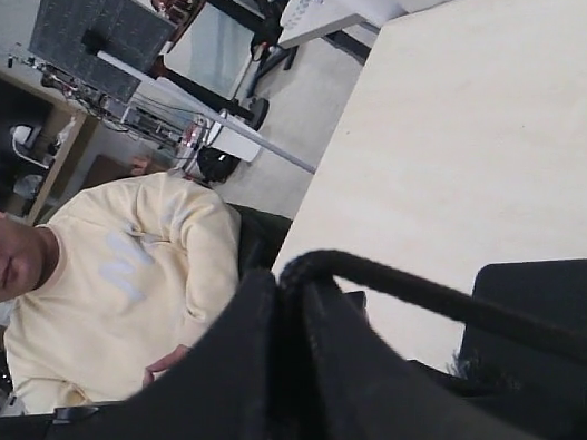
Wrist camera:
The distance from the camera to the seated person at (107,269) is 1209 mm.
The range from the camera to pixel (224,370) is 76 mm.
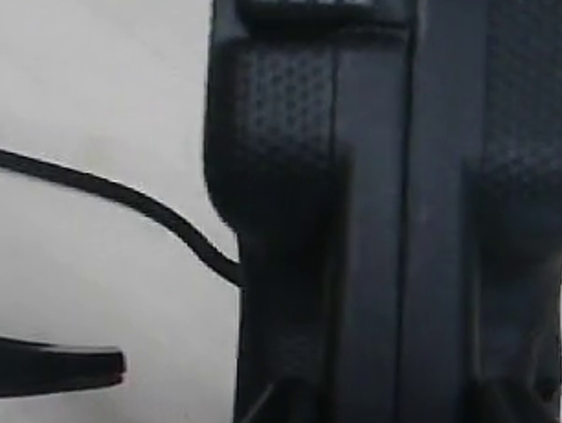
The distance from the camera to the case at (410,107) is 104 mm.
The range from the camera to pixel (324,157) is 104 mm.
